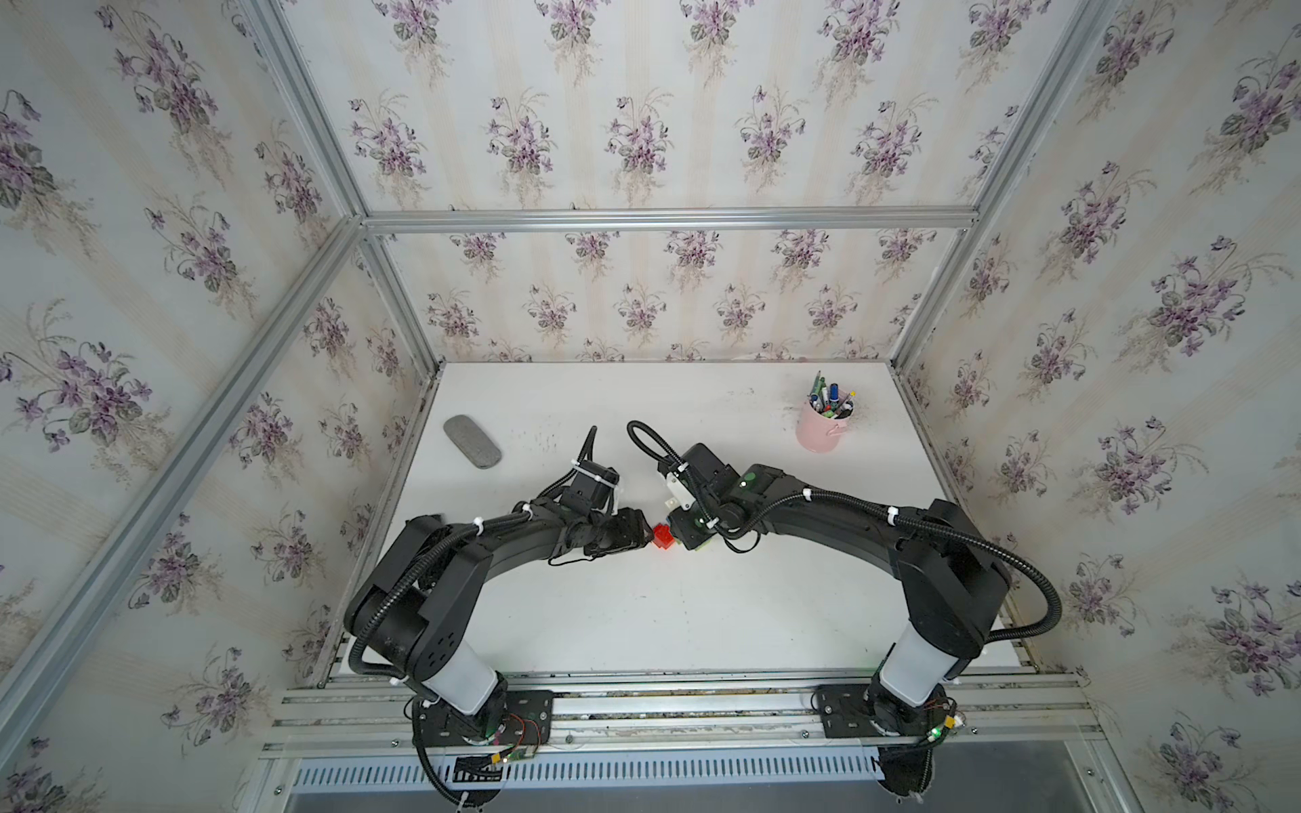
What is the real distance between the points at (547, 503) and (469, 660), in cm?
21.3
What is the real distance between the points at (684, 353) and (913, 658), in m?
0.833
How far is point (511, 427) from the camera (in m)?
1.094
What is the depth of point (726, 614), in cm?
85.2
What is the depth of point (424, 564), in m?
0.435
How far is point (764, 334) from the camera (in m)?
1.204
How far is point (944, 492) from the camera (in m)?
1.006
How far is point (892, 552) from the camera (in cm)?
48.0
